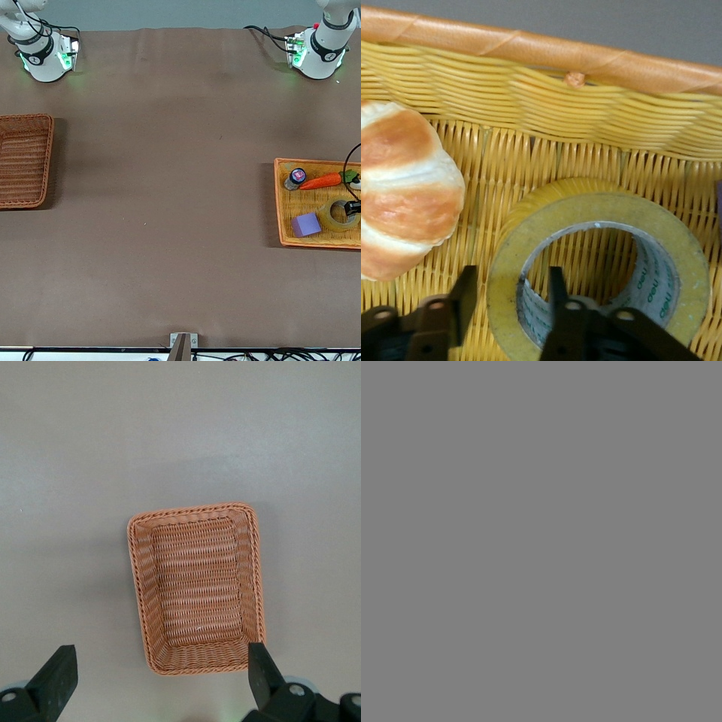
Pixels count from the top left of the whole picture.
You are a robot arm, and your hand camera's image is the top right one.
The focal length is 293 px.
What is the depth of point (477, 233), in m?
0.192
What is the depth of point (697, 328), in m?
0.151
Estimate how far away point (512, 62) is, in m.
0.124
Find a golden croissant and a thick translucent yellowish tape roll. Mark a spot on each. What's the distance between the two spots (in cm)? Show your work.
Golden croissant: pixel (388, 187), depth ≈ 13.8 cm
Thick translucent yellowish tape roll: pixel (599, 260), depth ≈ 19.7 cm
Gap across the image ≈ 12.5 cm
Depth gap = 19.7 - 13.8 = 5.9 cm
Total distance = √(gap across the image² + depth gap²) = √(12.5² + 5.9²) = 13.8 cm
